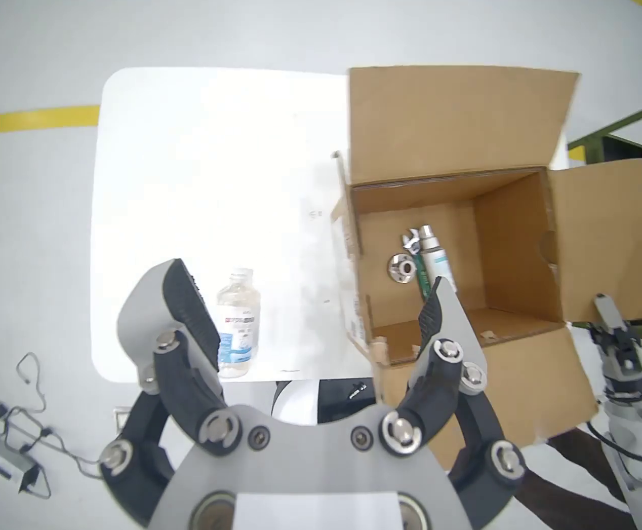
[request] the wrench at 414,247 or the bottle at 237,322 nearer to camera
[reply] The bottle is closer.
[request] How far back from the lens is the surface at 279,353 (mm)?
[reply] It's roughly 405 millimetres from the lens.
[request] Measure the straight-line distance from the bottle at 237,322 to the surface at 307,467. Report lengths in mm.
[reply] Approximately 354 millimetres.
